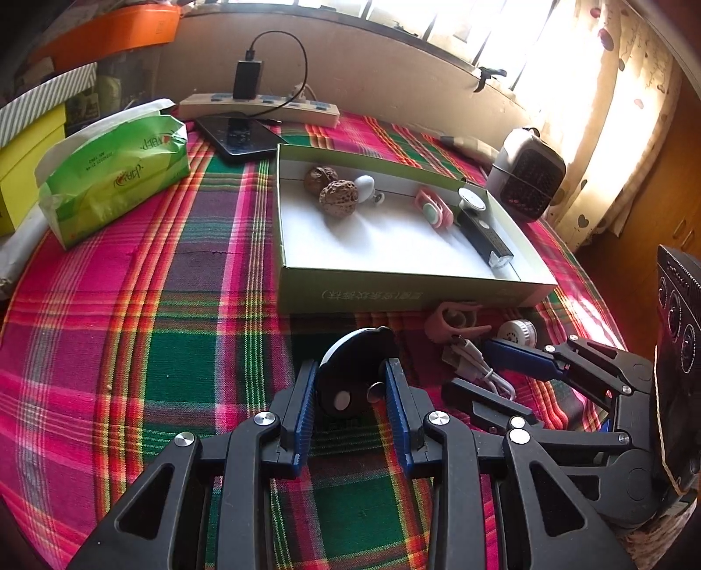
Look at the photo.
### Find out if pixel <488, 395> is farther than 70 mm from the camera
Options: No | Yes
Yes

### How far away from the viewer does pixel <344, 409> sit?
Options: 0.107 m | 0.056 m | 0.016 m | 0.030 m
0.107 m

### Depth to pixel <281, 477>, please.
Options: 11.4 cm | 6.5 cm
6.5 cm

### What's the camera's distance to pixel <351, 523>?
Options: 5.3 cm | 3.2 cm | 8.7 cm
8.7 cm

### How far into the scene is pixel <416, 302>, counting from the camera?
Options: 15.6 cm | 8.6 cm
15.6 cm

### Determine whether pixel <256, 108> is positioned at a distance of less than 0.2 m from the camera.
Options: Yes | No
No

